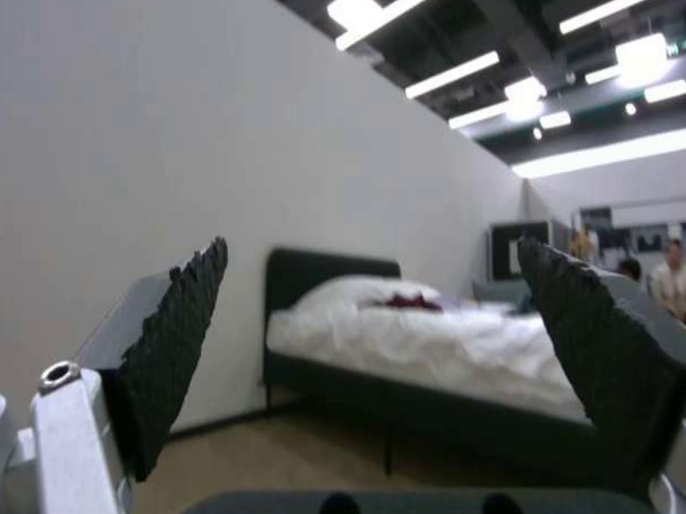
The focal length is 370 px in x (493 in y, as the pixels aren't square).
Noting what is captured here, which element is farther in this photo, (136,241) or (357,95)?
(357,95)

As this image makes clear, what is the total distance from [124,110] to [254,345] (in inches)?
46.58

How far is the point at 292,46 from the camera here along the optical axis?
98.08 inches

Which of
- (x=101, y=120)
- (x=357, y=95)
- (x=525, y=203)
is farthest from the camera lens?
(x=525, y=203)

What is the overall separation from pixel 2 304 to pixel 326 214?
1793mm

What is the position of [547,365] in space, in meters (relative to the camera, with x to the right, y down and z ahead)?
(0.664, 0.265, 1.173)

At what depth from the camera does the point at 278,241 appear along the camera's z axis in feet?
7.831

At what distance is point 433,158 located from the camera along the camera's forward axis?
3830 mm

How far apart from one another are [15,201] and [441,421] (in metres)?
1.843

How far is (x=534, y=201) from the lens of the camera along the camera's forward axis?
5.744m

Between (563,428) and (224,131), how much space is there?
195.1cm

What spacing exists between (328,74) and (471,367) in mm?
2019

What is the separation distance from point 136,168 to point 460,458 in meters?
1.846

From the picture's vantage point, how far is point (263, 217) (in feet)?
7.563

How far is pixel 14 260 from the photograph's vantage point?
1.482 m

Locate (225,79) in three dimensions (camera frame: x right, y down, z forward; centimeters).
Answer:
(-68.8, -78.3, 212.8)

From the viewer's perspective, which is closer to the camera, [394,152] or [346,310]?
[346,310]

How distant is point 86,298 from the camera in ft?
5.411

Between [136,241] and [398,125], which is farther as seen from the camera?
[398,125]

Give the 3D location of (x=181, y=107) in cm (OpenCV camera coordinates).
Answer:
(-86.2, -60.2, 194.8)

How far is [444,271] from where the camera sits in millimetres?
3956

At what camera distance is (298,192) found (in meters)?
2.506

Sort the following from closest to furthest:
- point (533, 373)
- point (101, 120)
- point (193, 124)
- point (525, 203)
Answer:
point (533, 373) → point (101, 120) → point (193, 124) → point (525, 203)
